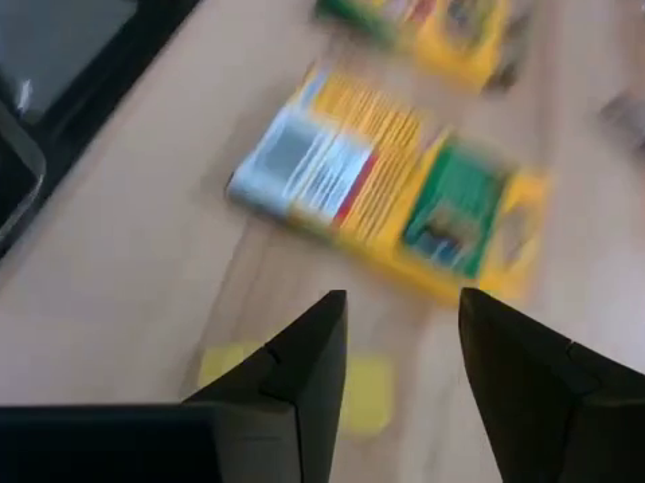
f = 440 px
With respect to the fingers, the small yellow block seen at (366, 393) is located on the left.
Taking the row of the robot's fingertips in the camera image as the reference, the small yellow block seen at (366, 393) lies below it.
